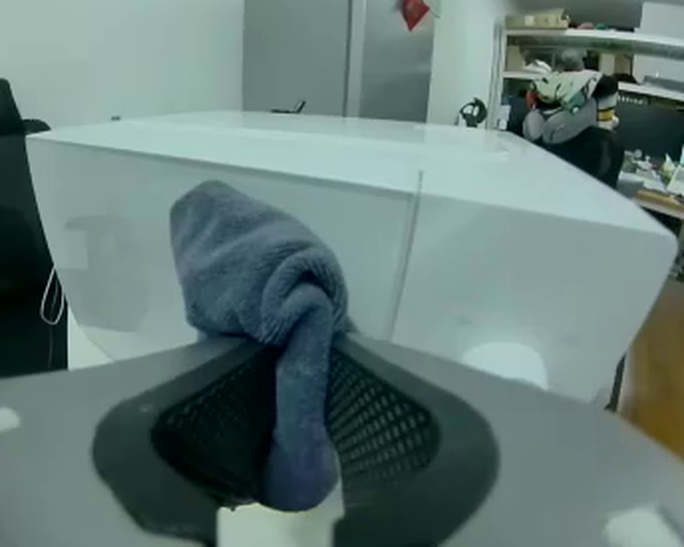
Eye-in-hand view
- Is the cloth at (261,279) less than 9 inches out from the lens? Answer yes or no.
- Yes
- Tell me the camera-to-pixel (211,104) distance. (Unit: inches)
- Around 38.4 inches
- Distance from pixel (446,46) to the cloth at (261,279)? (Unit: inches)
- Around 79.2 inches
